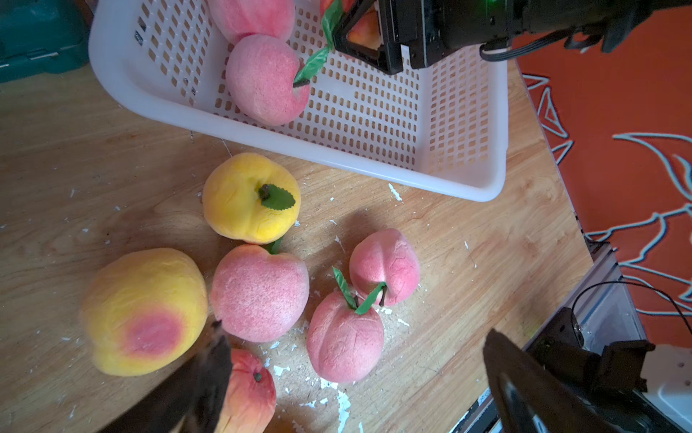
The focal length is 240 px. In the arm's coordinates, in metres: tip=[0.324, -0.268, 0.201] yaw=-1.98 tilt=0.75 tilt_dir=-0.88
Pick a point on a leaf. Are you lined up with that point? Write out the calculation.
Leaf: at (363, 309)
Going straight down, the gripper lands at: (295, 300)
Gap right in the picture ≈ 0.062 m
Gap up in the picture ≈ -0.010 m
Picture right, in the arm's axes = (cos(yaw), sin(yaw)) = (cos(-1.98), sin(-1.98)) = (-0.398, -0.917)
Picture up, in the arm's axes = (-sin(yaw), cos(yaw)) = (0.917, -0.398)
Move = gap right × picture right + gap up × picture up = 0.062 × (-0.398, -0.917) + (-0.010) × (0.917, -0.398) = (-0.034, -0.053) m
Target = tip + move = (0.324, -0.268) + (-0.034, -0.053) = (0.290, -0.321) m
Distance to move = √((-0.034)² + (-0.053)²) = 0.063 m
Lined up (within 0.02 m)? 0.063 ≥ 0.02, so no
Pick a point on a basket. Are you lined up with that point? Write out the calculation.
Basket: at (414, 128)
Going straight down, the gripper lands at: (295, 300)
Gap right in the picture ≈ 0.174 m
Gap up in the picture ≈ 0.205 m
Picture right, in the arm's axes = (cos(yaw), sin(yaw)) = (cos(-1.98), sin(-1.98)) = (-0.398, -0.917)
Picture up, in the arm's axes = (-sin(yaw), cos(yaw)) = (0.917, -0.398)
Move = gap right × picture right + gap up × picture up = 0.174 × (-0.398, -0.917) + 0.205 × (0.917, -0.398) = (0.119, -0.241) m
Target = tip + move = (0.324, -0.268) + (0.119, -0.241) = (0.443, -0.509) m
Distance to move = √(0.119² + (-0.241)²) = 0.269 m
Lined up (within 0.02 m)? 0.269 ≥ 0.02, so no
